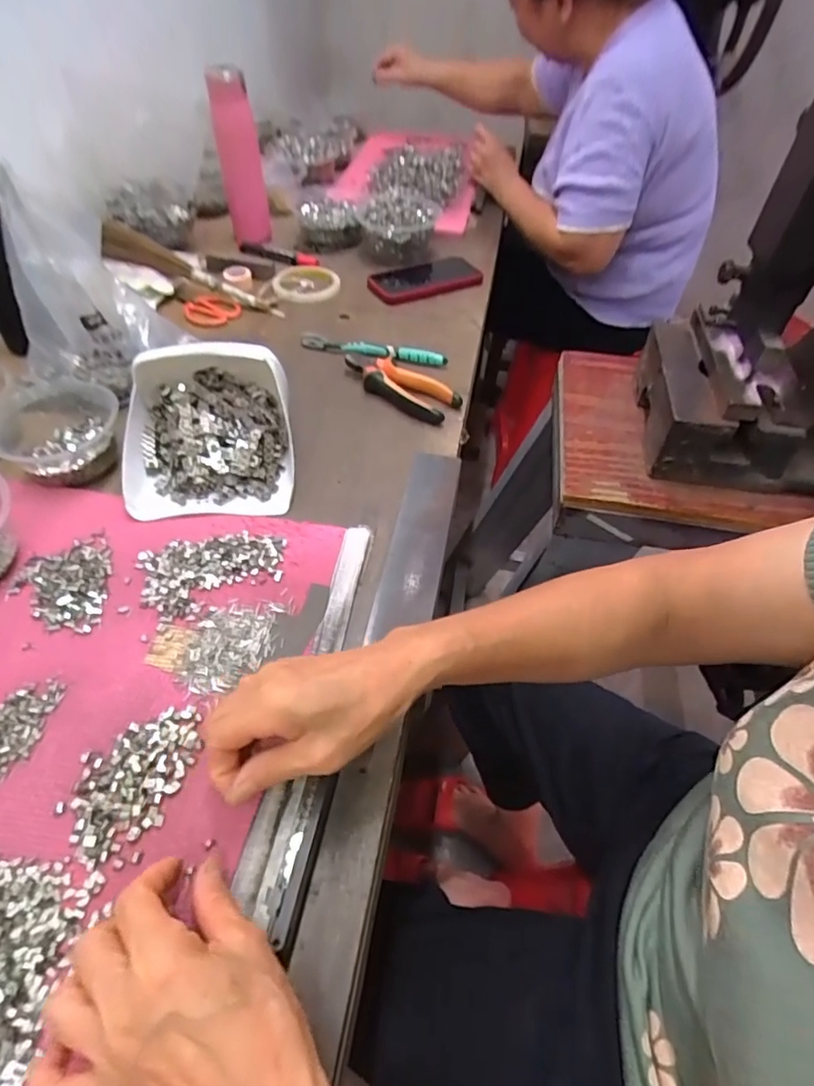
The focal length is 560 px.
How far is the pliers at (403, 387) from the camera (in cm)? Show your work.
Opposite edges: (344, 357), (459, 409)
True span across the view ≈ 14.8 cm
Span in pixels = √((459 − 344)² + (409 − 357)²) = 126 px
Depth = focal length × true span ÷ span in pixels = 560 × 14.8 ÷ 126 = 65.8 cm
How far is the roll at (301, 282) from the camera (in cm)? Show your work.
Opposite edges: (271, 285), (340, 285)
True span across the view ≈ 10.3 cm
Span in pixels = 340 − 271 = 69 px
Depth = focal length × true span ÷ span in pixels = 560 × 10.3 ÷ 69 = 83.6 cm
